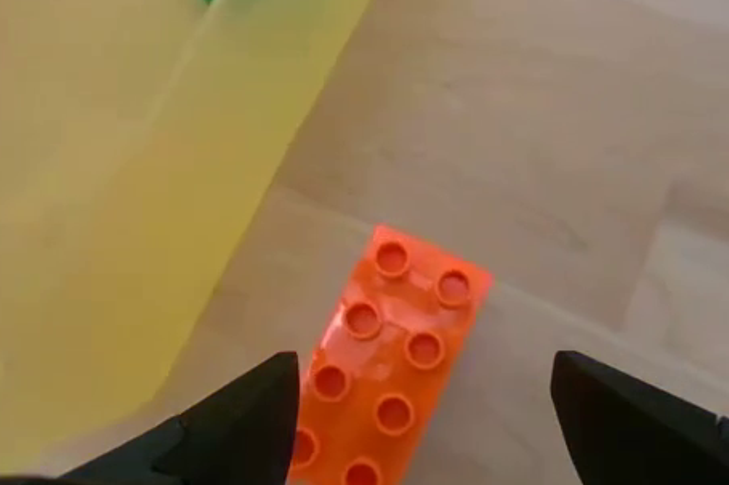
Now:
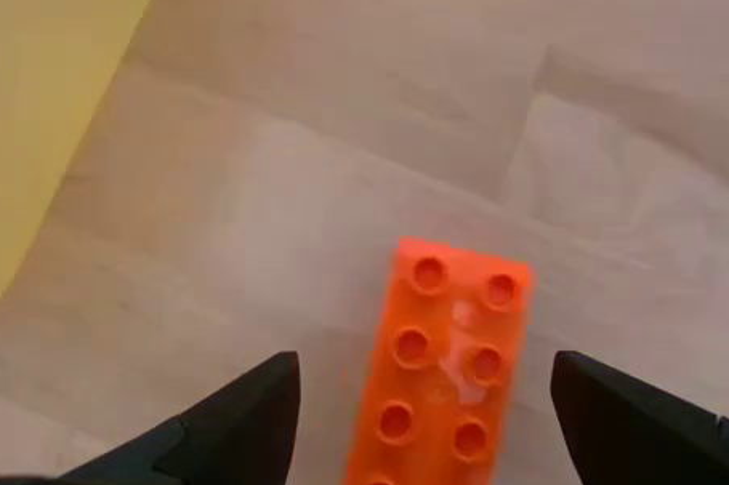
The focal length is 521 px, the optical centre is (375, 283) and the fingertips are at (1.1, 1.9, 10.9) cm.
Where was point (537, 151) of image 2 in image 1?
[664, 283]
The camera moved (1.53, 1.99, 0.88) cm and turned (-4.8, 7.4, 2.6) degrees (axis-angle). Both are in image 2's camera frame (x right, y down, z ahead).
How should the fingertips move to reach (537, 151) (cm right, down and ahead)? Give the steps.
Same point in image 1: (664, 283)
Lens distortion: small
With the camera's turn undone = (664, 283) rotated by (4.8, -7.4, -2.6) degrees = (581, 230)
Parallax in y = 230 - 151 = 79 px
Pixels from centre = 230 - 283 = -53 px
Depth = (focal length * move down - pixels from centre * move ahead) / parallax = (521 * 1.99 - (-53) * 0.88) / 79 = (1036.79 - (-46.64)) / 79 = 1083.43 / 79 = 13.7 cm
Right of the camera = (x - centre x) * depth / focal length = (537 - 375) * 13.7 / 521 = 4.3 cm
Down from the camera = (y - centre y) * depth / focal length = (151 - 283) * 13.7 / 521 = -3.5 cm
From the fingertips = (right, down, depth) - fingertips = (4.3, -3.5, 13.7) - (1.1, 1.9, 10.9) = (3.2, -5.4, 2.8) cm
If I closed now, would that point be between the fingertips? no
